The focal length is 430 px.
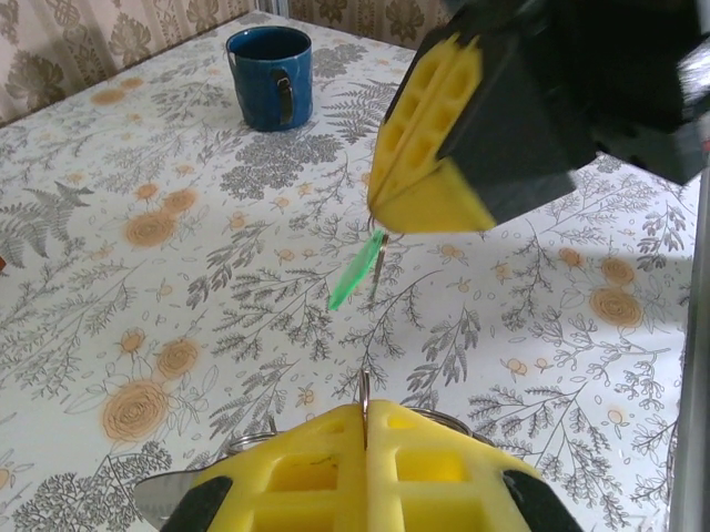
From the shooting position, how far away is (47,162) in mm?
449

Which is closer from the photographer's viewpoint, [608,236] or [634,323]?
[634,323]

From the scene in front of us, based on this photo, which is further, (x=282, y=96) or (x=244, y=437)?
(x=282, y=96)

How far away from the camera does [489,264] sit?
0.37 meters

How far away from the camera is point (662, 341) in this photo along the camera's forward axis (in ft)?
1.05

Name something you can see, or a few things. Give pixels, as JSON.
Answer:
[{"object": "keyring", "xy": [365, 386]}, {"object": "green key", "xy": [357, 269]}]

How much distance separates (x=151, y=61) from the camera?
0.61 m

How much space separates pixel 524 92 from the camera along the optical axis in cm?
12.4

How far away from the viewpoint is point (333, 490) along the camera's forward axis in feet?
0.20

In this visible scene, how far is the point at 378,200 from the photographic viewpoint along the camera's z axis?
0.509 feet

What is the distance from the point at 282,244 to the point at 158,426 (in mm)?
172

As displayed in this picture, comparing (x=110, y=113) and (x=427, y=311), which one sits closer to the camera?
(x=427, y=311)

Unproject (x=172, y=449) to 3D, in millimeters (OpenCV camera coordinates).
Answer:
(-114, 112, 263)

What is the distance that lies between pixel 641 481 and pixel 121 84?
0.68 meters

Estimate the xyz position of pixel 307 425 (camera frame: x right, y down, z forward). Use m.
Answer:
(-0.010, 0.030, 0.080)

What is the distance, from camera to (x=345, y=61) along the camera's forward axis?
0.62 m

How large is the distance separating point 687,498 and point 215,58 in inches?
27.48
